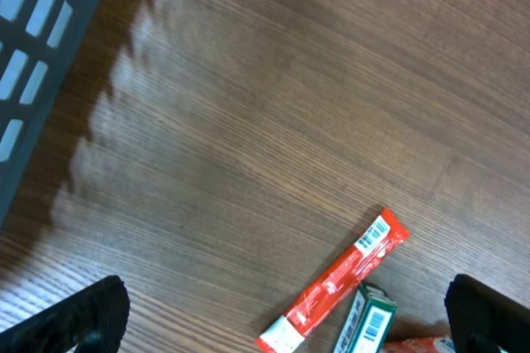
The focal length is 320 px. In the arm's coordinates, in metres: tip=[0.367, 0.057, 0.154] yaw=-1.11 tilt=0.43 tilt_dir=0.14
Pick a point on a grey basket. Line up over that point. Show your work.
Grey basket: at (27, 31)
Where the gripper would land: (257, 210)
Offset right in the image ≈ -0.119 m
Offset up in the image ≈ 0.103 m
Image right, in the arm's axes = (cos(yaw), sin(yaw)) = (cos(-1.11), sin(-1.11)) = (0.445, -0.896)
Image up, in the arm's axes = (-sin(yaw), cos(yaw)) = (0.896, 0.445)
Move = offset right * image right + offset up * image up = -0.119 * (0.445, -0.896) + 0.103 * (0.896, 0.445) = (0.039, 0.152) m
New position = tip + move = (0.367, 0.057) + (0.039, 0.152) = (0.406, 0.209) m
Length of the move = sqrt(0.039^2 + 0.152^2) = 0.157 m
Lined up already (within 0.02 m)? 0.157 >= 0.02, so no
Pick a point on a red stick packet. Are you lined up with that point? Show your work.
Red stick packet: at (385, 234)
Where the gripper would land: (257, 210)
Offset right in the image ≈ 0.108 m
Offset up in the image ≈ -0.020 m
Image right, in the arm's axes = (cos(yaw), sin(yaw)) = (cos(-1.11), sin(-1.11)) = (0.445, -0.896)
Image up, in the arm's axes = (-sin(yaw), cos(yaw)) = (0.896, 0.445)
Move = offset right * image right + offset up * image up = 0.108 * (0.445, -0.896) + (-0.020) * (0.896, 0.445) = (0.030, -0.106) m
New position = tip + move = (0.367, 0.057) + (0.030, -0.106) = (0.397, -0.049) m
Length of the move = sqrt(0.030^2 + (-0.106)^2) = 0.110 m
Lined up (within 0.02 m)? 0.110 >= 0.02, so no
